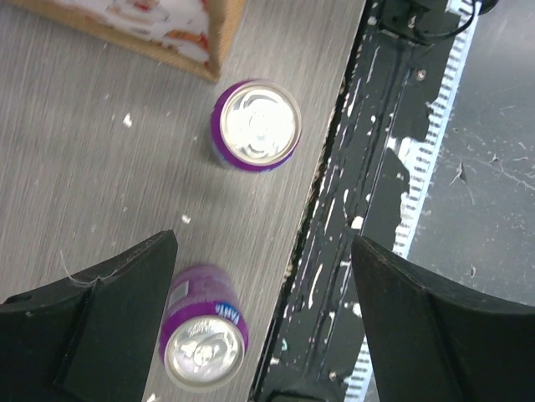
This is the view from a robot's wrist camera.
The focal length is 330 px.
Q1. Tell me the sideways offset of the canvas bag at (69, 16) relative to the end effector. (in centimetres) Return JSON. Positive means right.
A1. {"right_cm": -17.0}

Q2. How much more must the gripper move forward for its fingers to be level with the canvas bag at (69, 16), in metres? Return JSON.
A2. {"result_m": 0.219}

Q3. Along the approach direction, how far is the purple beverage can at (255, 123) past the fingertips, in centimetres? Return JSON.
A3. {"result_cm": 9.6}

